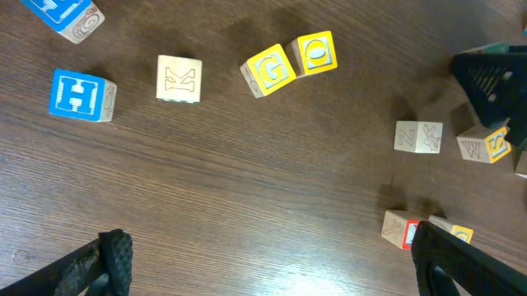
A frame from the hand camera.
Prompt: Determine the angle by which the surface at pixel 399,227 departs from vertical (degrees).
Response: 0

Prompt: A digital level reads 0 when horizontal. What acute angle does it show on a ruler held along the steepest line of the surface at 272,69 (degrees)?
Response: 0

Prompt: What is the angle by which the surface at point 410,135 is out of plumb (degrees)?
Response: 2

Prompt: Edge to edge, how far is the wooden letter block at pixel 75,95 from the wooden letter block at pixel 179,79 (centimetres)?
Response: 3.1

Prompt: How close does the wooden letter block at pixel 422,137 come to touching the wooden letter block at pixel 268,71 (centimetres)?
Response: 12.8

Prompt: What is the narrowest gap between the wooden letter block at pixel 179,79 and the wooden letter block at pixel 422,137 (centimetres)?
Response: 19.7

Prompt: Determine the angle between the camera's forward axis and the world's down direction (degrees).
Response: 16

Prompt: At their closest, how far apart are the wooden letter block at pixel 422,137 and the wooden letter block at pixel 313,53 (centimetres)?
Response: 9.9

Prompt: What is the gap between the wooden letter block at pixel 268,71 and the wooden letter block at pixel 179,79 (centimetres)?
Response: 3.2

